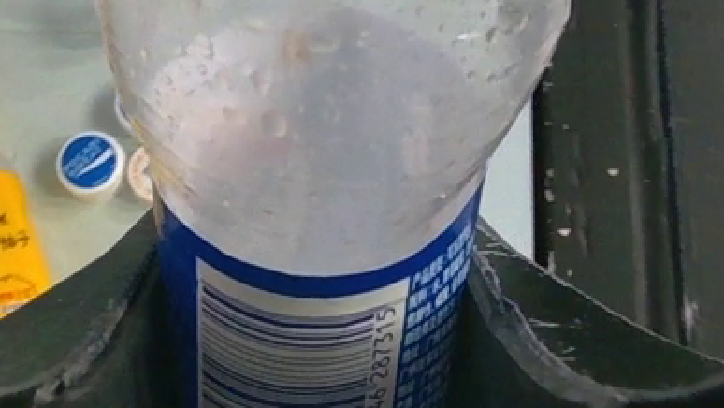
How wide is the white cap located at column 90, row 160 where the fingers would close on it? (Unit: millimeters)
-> 30 millimeters
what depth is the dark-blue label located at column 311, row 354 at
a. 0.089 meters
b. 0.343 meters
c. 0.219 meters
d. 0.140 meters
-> a. 0.089 meters
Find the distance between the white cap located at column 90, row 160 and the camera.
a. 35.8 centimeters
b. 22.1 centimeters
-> a. 35.8 centimeters
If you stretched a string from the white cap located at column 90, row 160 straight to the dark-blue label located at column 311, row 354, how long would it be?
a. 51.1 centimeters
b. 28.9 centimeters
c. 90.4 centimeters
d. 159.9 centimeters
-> b. 28.9 centimeters
